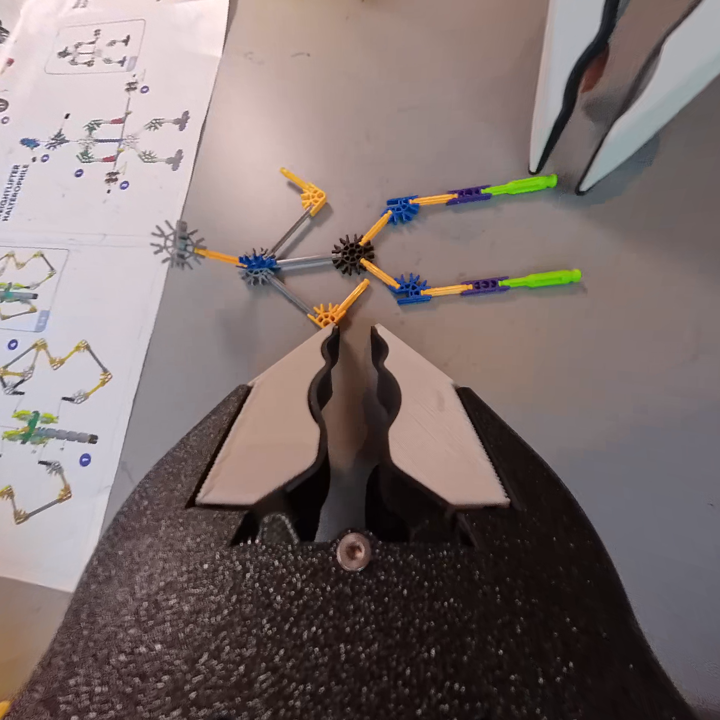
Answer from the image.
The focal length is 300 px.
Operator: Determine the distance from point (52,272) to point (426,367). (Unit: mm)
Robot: Roughly 236 millimeters.
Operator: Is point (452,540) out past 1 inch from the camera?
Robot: Yes.
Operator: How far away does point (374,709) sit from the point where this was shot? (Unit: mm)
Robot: Roughly 37 millimeters.
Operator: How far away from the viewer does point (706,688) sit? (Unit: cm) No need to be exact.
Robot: Roughly 11 centimeters.
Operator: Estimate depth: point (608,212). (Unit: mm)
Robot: Roughly 153 millimeters.
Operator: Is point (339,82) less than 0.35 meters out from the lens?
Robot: Yes.
